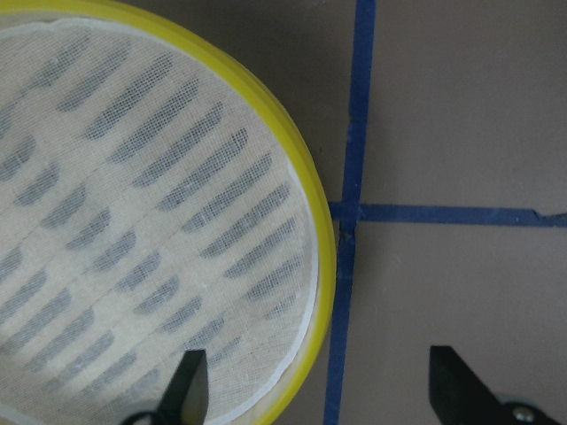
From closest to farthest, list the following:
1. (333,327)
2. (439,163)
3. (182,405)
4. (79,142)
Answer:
(182,405) → (79,142) → (439,163) → (333,327)

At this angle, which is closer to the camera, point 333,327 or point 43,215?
point 43,215

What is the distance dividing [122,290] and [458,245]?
7.20 inches

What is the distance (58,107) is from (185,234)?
0.267ft

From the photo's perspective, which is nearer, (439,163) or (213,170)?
(213,170)

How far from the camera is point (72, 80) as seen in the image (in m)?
0.183

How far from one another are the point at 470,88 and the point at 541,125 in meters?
0.043

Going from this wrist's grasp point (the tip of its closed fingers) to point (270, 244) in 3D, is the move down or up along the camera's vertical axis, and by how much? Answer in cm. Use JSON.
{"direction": "up", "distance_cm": 4.2}

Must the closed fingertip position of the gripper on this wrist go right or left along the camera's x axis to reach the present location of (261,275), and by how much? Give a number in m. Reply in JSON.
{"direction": "left", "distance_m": 0.024}

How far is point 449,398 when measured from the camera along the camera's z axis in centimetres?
12.9

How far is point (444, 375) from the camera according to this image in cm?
13.3

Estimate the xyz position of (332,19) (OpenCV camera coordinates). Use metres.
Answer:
(0.023, -0.093, 0.199)

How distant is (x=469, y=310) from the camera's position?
0.242 m

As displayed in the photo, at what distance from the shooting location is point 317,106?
210mm

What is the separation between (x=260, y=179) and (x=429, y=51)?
0.344ft

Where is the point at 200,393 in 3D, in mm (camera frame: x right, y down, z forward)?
(-28, 60, 136)

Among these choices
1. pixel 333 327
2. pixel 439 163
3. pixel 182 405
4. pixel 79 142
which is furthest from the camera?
pixel 333 327

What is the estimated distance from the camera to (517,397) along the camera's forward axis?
0.258m

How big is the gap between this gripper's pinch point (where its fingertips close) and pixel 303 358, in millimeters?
31

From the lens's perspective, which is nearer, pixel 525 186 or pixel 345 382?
pixel 525 186

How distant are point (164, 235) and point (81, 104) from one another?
7.1 cm

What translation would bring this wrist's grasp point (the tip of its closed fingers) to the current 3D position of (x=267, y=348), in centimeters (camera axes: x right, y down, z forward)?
(-2.1, 1.3, 5.4)

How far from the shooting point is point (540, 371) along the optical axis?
253 millimetres

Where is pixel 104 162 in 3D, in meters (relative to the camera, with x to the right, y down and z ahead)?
(-0.085, -0.024, 0.194)

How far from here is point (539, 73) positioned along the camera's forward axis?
20.6 centimetres

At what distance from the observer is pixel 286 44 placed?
20.2 cm
